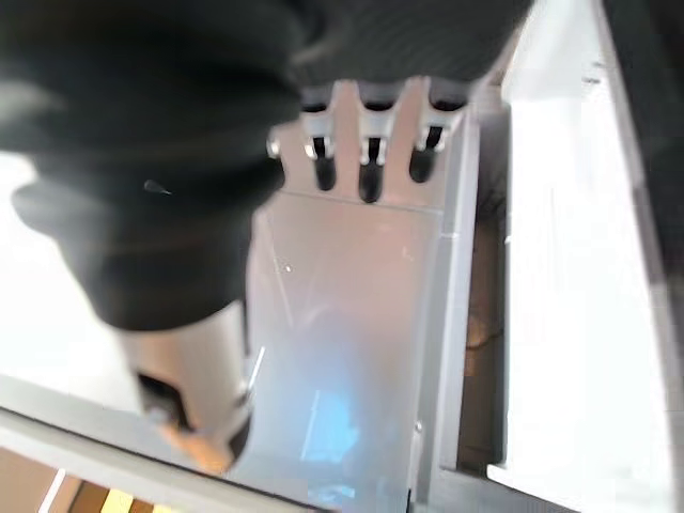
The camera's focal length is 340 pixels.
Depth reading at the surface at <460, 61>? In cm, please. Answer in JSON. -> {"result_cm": 7.3}
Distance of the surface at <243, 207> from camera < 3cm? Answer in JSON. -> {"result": false}
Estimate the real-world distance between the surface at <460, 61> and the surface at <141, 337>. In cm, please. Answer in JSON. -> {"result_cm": 8.9}
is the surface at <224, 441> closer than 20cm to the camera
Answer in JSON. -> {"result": true}
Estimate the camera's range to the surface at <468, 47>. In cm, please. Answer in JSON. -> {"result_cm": 7.1}
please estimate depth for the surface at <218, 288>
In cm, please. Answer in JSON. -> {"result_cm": 6.9}
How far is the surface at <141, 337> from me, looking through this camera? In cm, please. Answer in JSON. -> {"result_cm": 6.7}
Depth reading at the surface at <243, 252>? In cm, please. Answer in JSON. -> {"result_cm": 7.1}
